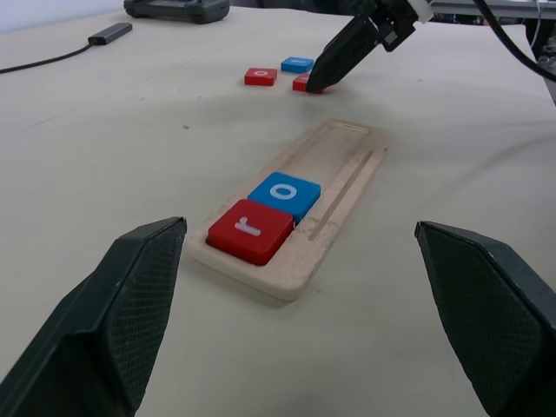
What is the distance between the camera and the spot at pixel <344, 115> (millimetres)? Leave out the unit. 279
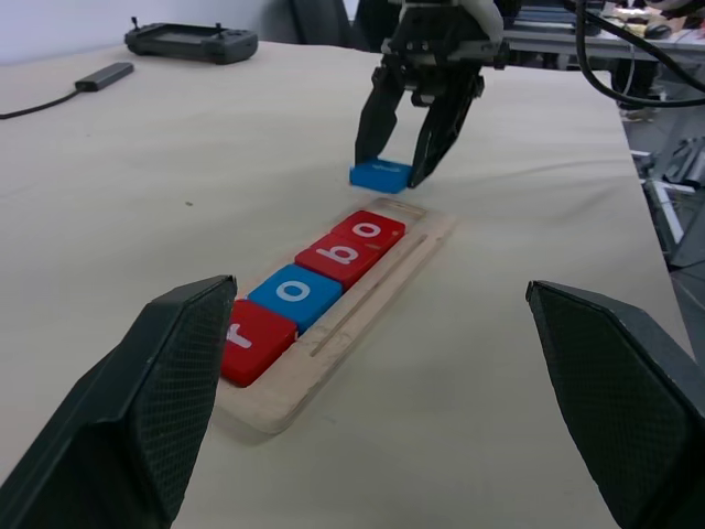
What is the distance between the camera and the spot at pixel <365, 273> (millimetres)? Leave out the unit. 204
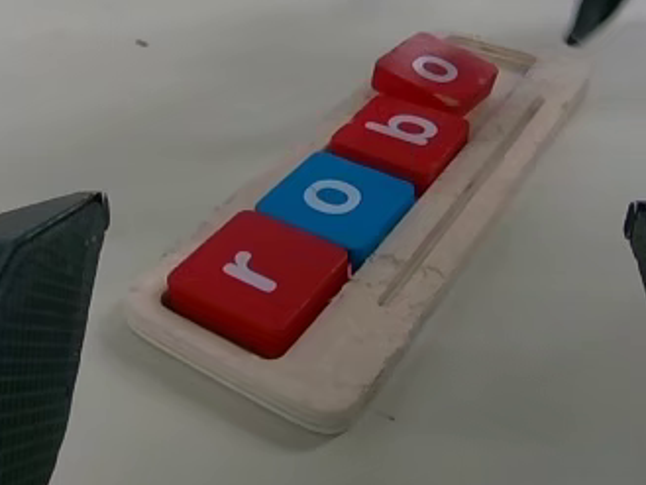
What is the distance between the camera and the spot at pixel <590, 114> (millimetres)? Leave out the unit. 233
